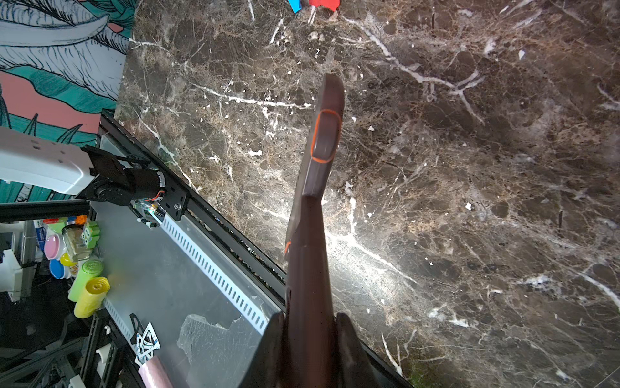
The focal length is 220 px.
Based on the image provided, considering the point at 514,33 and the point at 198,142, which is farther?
the point at 198,142

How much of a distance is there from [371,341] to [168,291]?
47.2cm

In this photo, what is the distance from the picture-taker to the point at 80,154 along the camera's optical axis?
353 millimetres

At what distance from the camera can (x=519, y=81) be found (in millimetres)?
232

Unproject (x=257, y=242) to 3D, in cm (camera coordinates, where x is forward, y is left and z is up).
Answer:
(39.9, 9.1, -7.0)

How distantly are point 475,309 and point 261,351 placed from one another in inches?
11.83

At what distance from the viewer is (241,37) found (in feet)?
1.271

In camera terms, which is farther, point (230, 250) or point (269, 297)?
point (230, 250)

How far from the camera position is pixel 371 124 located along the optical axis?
30.0 cm

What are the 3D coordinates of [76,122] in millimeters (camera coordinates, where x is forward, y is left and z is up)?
(583, 619, 201)

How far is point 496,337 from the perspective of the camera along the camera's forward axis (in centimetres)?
25.3

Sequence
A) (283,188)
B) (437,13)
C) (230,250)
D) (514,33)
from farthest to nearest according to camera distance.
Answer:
(230,250) > (283,188) > (437,13) > (514,33)

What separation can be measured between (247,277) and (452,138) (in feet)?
1.258

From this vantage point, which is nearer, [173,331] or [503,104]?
[503,104]

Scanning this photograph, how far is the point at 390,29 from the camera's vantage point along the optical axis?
11.13 inches

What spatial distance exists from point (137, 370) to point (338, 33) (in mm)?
898

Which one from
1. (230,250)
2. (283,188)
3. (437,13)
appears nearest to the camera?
(437,13)

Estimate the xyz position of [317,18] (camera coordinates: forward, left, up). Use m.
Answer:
(0.325, -0.015, 0.256)

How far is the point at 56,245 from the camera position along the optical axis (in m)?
0.691

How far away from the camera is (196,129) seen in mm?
452

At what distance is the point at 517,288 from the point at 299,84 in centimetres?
37.5

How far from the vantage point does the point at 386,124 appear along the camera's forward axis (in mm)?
293

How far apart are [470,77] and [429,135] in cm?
7.0
